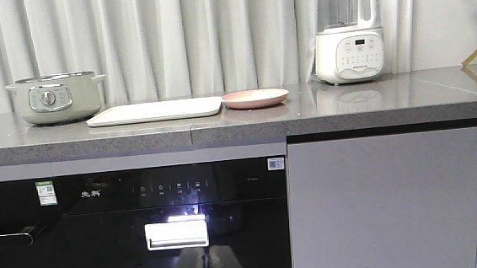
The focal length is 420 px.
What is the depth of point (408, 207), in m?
1.043
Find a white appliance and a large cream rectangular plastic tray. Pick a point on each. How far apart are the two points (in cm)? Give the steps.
White appliance: pixel (351, 32), depth ≈ 132.2 cm
Large cream rectangular plastic tray: pixel (107, 118), depth ≈ 122.4 cm
Offset across the image ≈ 79.4 cm
Depth offset = 132.2 − 122.4 = 9.8 cm
Straight-line distance = √(offset across the image² + depth offset²) = √(79.4² + 9.8²) = 80.0 cm
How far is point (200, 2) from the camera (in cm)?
152.2
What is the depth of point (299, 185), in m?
1.043
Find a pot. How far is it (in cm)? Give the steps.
Position in the image: (67, 97)
Opposite edges: (15, 104), (99, 92)
Size in the image = √((99 − 15)² + (104 − 92)²) = 85 px
Actual size ≈ 24.7 cm
Depth = focal length × actual size / size in the image = 420 × 24.7 / 85 = 122.0 cm
